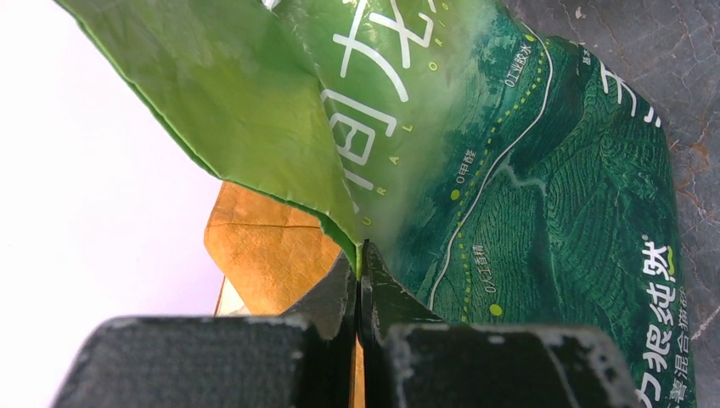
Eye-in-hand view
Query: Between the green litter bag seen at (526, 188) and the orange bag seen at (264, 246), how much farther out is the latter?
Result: ~9.4 centimetres
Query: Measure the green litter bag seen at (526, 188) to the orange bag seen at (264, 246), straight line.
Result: ~18.5 centimetres
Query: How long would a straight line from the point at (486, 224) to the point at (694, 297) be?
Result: ~16.2 centimetres
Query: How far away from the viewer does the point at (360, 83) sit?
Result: ~14.6 centimetres
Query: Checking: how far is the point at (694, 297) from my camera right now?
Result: ~22.3 centimetres
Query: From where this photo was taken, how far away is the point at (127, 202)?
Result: ~46.7 centimetres
